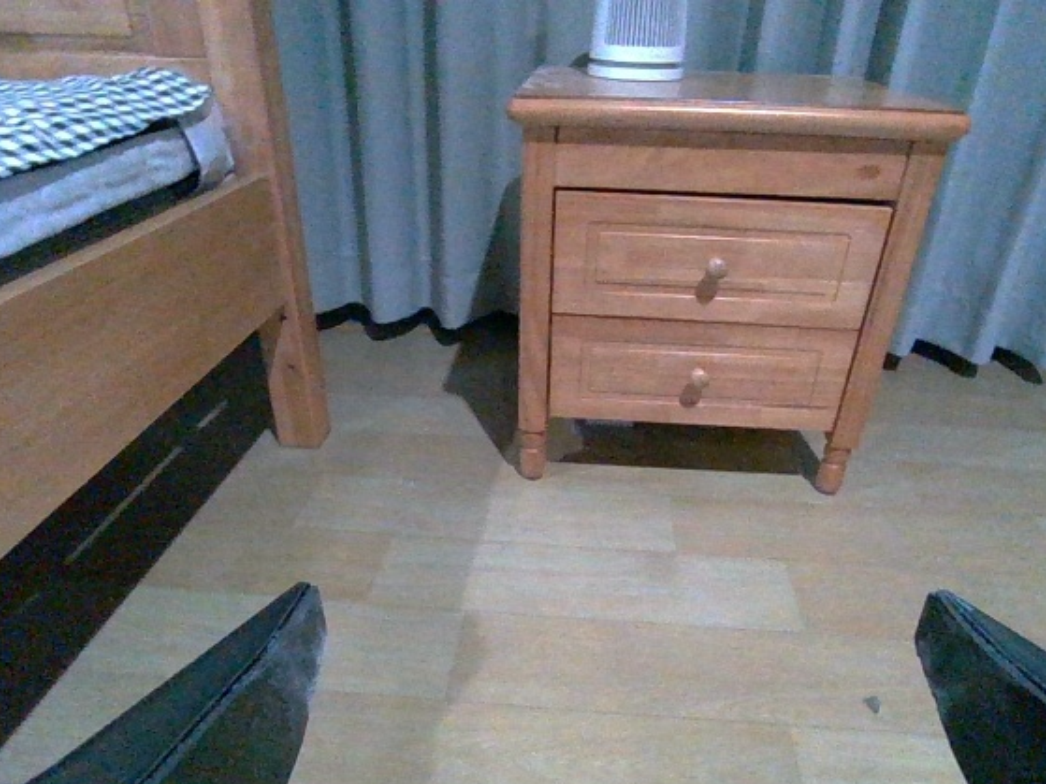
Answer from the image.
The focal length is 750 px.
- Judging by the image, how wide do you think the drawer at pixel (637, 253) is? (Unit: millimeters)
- around 136 millimeters
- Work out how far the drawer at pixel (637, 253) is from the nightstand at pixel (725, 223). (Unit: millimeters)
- around 101 millimeters
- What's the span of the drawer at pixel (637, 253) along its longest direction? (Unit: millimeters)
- around 361 millimeters
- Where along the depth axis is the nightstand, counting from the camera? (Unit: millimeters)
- around 820 millimeters
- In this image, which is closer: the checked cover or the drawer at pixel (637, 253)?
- the checked cover
